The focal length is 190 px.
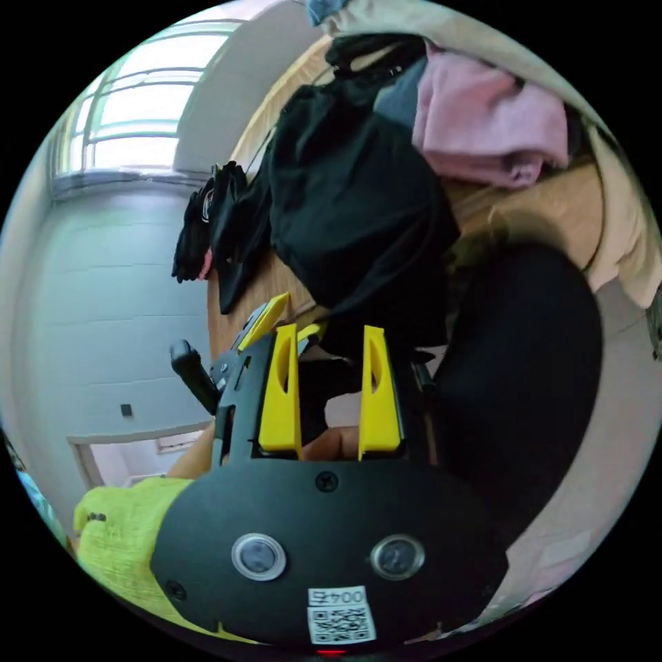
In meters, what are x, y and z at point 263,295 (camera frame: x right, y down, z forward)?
(-0.154, -0.094, 0.407)

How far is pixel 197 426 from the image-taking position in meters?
1.36

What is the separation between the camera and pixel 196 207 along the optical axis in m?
0.64

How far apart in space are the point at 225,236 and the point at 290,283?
0.42 meters

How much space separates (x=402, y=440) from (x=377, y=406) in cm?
1.6

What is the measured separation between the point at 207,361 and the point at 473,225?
1923 mm

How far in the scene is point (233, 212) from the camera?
1.482 feet

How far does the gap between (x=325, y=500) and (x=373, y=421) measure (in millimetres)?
34

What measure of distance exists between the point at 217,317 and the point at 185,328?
0.97 m

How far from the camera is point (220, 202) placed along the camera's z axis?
538 millimetres

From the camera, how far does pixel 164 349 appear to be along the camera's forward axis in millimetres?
1292

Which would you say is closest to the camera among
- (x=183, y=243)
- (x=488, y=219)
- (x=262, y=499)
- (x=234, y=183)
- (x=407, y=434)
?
(x=262, y=499)

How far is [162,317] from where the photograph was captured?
131.1 cm

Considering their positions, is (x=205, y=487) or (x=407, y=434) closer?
(x=205, y=487)

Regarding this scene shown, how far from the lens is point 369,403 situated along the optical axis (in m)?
0.07

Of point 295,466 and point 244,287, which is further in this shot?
point 244,287

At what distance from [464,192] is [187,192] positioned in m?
2.72

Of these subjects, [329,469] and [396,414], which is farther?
[396,414]

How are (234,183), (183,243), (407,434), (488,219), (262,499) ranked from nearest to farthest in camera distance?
(262,499) → (407,434) → (488,219) → (234,183) → (183,243)

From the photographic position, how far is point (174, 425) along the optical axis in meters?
1.22

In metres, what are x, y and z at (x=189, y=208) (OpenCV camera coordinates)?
(-0.661, -0.597, 0.625)

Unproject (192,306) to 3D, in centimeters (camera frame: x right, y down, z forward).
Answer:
(-132.4, -29.4, 151.9)

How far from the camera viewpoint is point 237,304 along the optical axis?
0.57 meters
